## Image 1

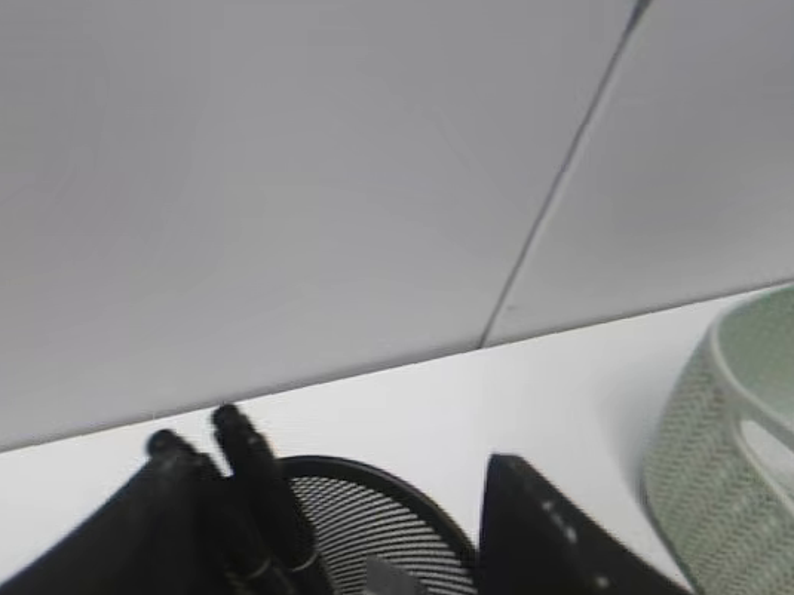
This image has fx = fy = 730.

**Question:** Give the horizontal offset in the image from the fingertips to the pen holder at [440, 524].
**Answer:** 2.8 cm right

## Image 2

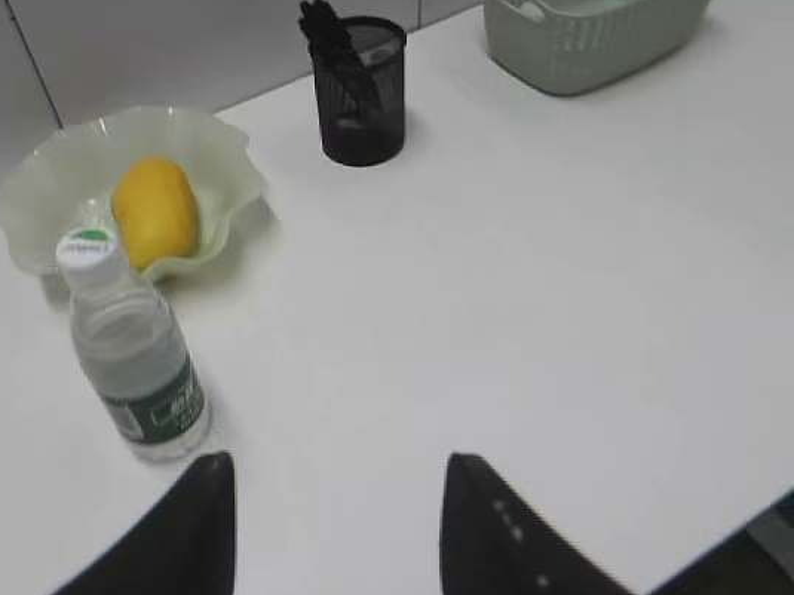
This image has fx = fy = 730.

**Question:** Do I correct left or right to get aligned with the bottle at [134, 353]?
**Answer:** Left

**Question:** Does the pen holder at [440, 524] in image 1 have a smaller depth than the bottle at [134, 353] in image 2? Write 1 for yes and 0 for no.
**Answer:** 1

